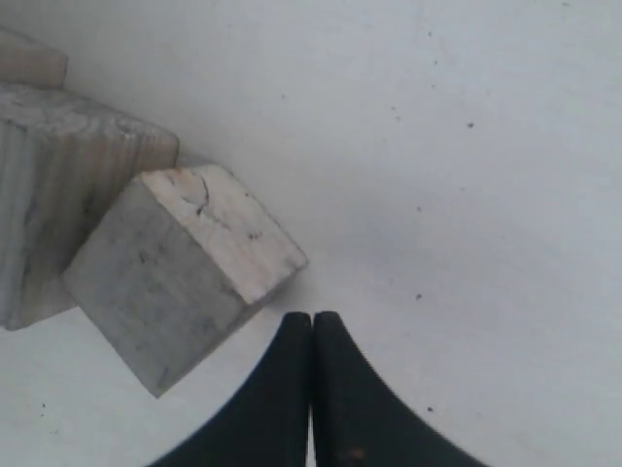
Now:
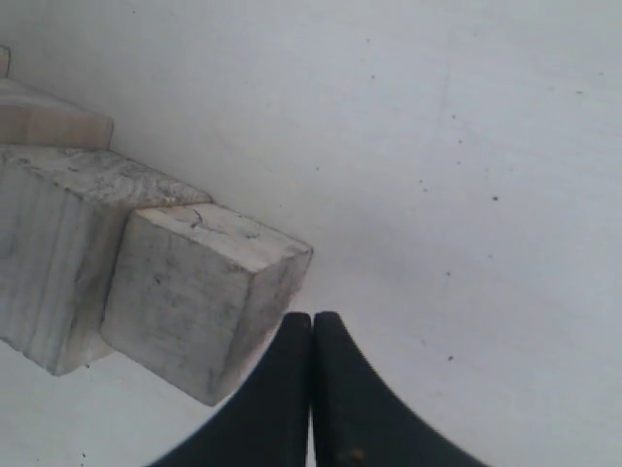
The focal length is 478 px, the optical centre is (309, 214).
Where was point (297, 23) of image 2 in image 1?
out of view
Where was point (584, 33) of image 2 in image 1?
out of view
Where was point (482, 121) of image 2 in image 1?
[463, 42]
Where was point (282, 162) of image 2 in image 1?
[250, 96]
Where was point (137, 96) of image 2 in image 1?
[90, 27]
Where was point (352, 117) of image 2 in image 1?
[324, 43]
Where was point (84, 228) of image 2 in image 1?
[30, 164]
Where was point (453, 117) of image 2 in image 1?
[432, 39]
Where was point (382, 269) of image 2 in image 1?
[358, 206]
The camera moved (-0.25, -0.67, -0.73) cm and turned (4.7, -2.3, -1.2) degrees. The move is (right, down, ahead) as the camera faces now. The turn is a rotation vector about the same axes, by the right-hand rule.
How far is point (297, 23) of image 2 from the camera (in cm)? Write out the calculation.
Match in image 1: out of view, so can't triangulate
Depth by eye ≈ 14.3 cm
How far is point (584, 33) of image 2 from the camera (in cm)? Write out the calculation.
Match in image 1: out of view, so can't triangulate
Depth by eye ≈ 11.4 cm
